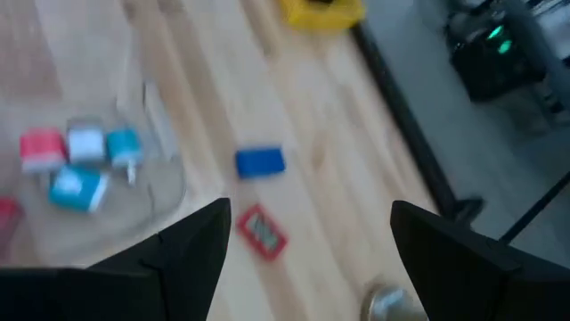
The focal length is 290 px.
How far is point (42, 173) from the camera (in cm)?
27.4
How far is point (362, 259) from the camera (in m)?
0.412
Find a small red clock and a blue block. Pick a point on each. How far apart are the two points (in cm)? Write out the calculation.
Small red clock: pixel (258, 227), depth ≈ 34.3 cm
Blue block: pixel (260, 161), depth ≈ 36.9 cm
Offset across the image ≈ 7.8 cm
Depth offset = 36.9 - 34.3 = 2.6 cm
Total distance = √(offset across the image² + depth offset²) = √(7.8² + 2.6²) = 8.2 cm
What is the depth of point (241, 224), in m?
0.336
